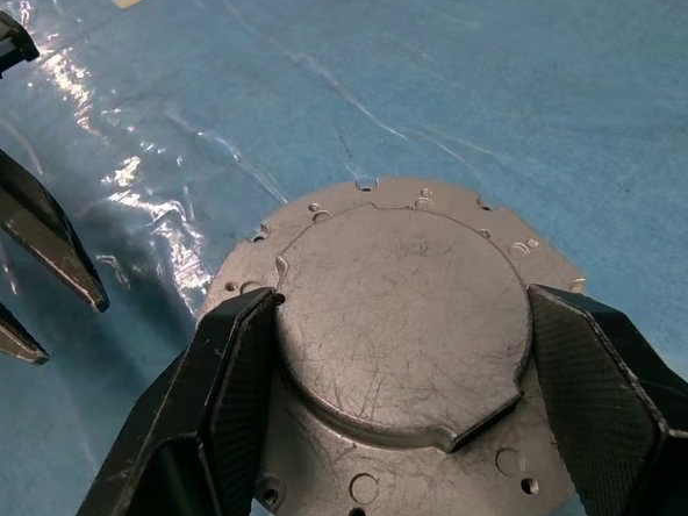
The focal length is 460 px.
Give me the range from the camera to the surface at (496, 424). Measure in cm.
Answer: Close to 8.5 centimeters.
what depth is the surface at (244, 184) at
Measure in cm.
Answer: The camera is 18.8 centimeters from the surface at (244, 184).
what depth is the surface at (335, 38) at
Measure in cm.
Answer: Estimated at 22.1 centimeters.
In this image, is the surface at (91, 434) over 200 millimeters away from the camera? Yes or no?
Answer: No.
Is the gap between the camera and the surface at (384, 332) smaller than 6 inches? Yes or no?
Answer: Yes.
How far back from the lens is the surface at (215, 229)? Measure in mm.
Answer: The surface at (215, 229) sits about 178 millimeters away.
